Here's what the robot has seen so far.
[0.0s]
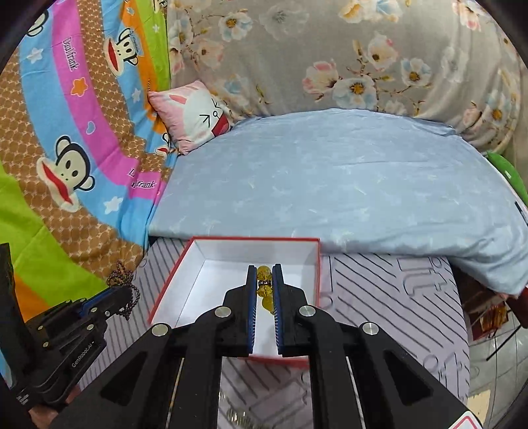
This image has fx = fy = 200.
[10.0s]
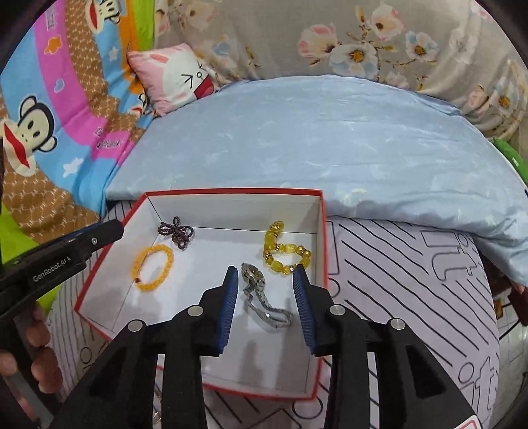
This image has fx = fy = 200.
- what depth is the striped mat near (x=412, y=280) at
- 17.6cm.
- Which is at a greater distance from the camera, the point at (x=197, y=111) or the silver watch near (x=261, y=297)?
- The point at (x=197, y=111).
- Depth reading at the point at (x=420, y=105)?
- 55.1cm.
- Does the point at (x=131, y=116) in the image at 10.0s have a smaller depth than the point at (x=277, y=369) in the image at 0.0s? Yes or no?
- No.
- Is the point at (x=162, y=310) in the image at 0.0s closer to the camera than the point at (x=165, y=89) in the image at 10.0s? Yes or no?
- Yes.
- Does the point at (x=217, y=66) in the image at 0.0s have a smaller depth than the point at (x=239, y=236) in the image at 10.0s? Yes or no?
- No.
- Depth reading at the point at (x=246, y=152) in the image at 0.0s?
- 69.2cm.
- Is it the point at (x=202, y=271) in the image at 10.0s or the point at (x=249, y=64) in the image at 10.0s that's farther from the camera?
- The point at (x=249, y=64) in the image at 10.0s.
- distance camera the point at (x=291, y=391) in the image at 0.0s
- 19.2cm.
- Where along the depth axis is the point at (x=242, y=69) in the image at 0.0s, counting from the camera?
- 78.9cm.
